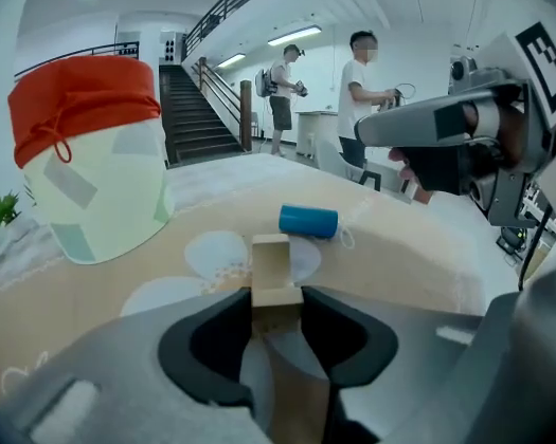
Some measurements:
Query: How far off is the spot at pixel (177, 214) from whoever took this picture (m)? Round it. Number only.
Result: 0.2
Query: Does the spot at pixel (322, 102) or the blue cylinder near (309, 222) sit farther from the camera?
Result: spot at pixel (322, 102)
Query: Compute the depth of the spot at pixel (254, 167) in camera coordinates. (Unit: m) Round it. Number only.
Result: 0.4
Query: Please report the distance between the lens and the spot at pixel (311, 70). (Unit: m) Round it. Number only.
Result: 2.4
